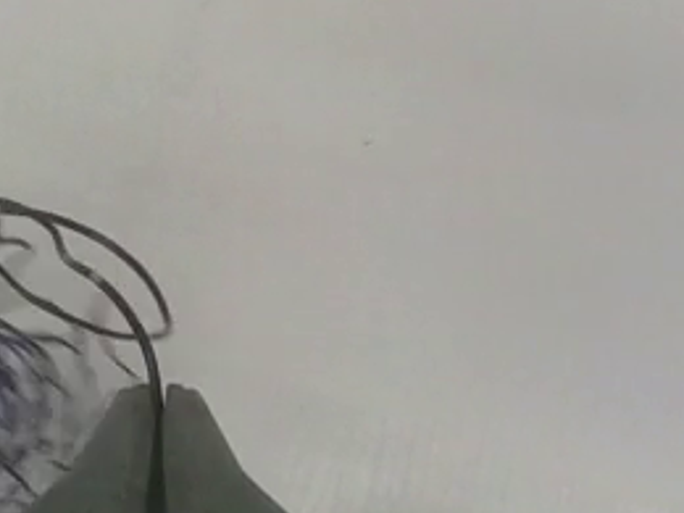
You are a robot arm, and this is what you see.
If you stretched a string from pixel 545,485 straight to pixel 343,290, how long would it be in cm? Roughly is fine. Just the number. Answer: 11
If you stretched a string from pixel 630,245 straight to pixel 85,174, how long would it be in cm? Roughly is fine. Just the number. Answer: 23
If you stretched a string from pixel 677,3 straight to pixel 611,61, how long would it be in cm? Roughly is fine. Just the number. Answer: 4
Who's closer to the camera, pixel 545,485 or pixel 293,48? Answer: pixel 545,485
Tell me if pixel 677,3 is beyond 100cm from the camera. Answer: no
